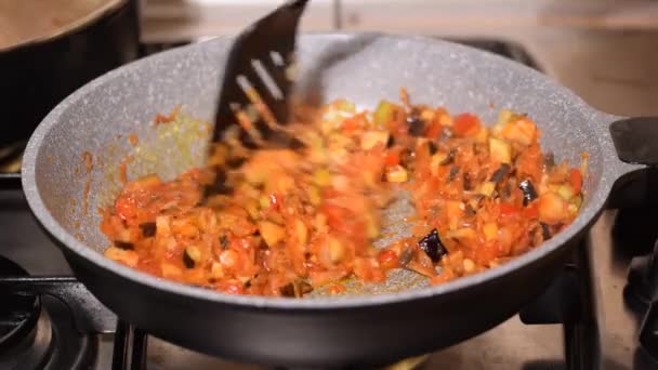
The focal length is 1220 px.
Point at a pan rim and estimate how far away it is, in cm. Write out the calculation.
Position in the image: (316, 301)
Edge pixels: (26, 197), (606, 197)
Apparent size = 606 - 26 = 580 px
True size ≈ 27.5 cm
Depth = focal length * true size / apparent size = 1220 * 27.5 / 580 = 57.8 cm
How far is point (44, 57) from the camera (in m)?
0.721
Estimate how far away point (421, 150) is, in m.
0.790
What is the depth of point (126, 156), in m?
0.764
